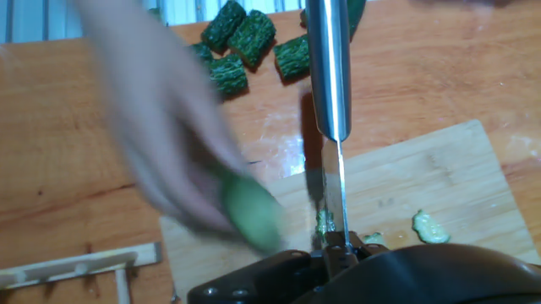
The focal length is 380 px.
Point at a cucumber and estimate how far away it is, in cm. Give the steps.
Pixel: (250, 40)
Opposite edges: (240, 55), (268, 19)
Size in the image = sqrt((268 - 240)^2 + (55 - 19)^2) = 46 px
True size: about 4.8 cm
Distance = focal length * true size / size in the image = 380 * 4.8 / 46 = 39.7 cm
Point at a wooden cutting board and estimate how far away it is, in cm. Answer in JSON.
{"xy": [434, 174], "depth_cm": 37.0}
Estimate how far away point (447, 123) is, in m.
0.396
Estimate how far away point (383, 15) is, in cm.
42.4
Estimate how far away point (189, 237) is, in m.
0.371
